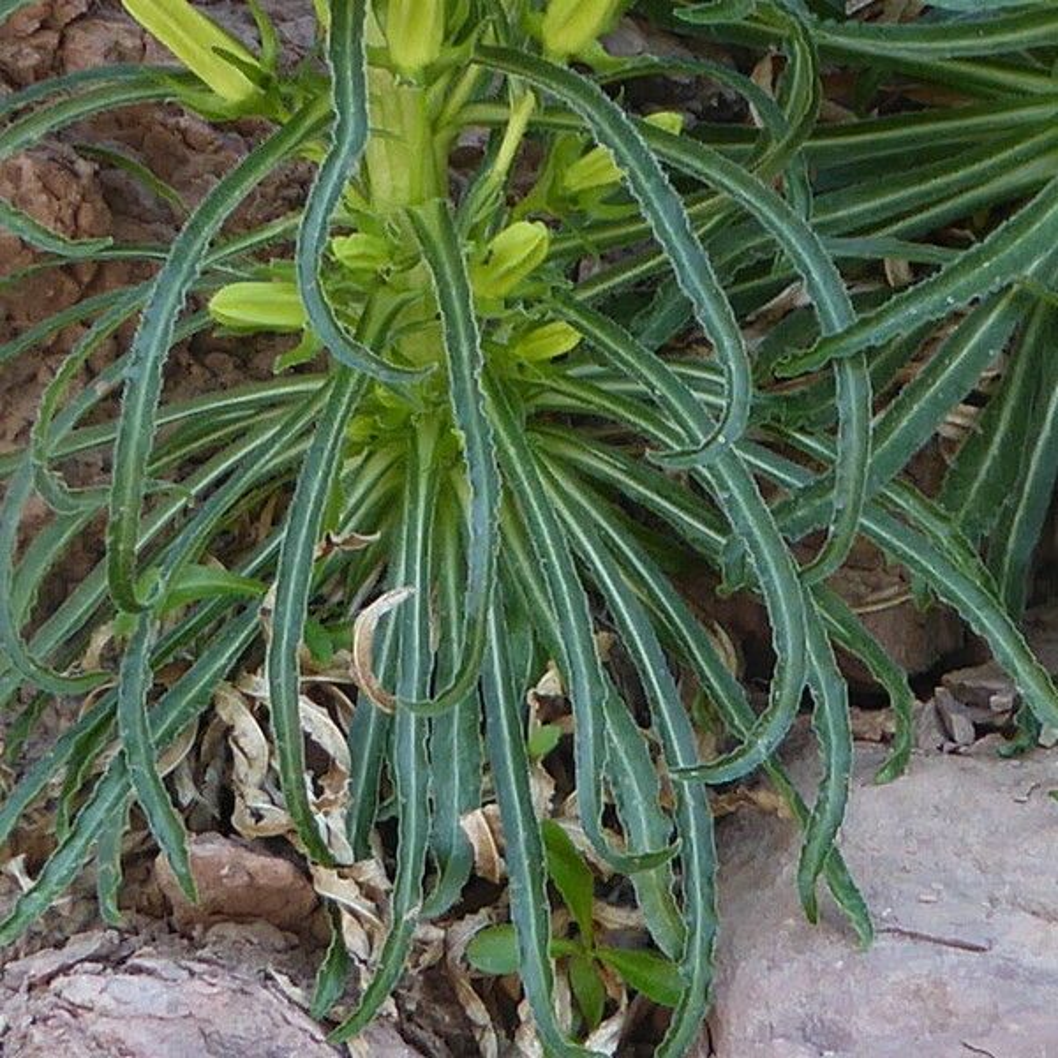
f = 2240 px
breadth of the long strap-shaped leaf at column 406, row 732 ... 0.8 centimeters
the yellow-green bud at column 603, row 161 real width ... 1.1 centimeters
est. length of the yellow-green bud at column 603, row 161 ... 3.7 centimeters
3D dist the rock at column 238, row 887 to the long strap-shaped leaf at column 406, row 732 ... 7.7 centimeters
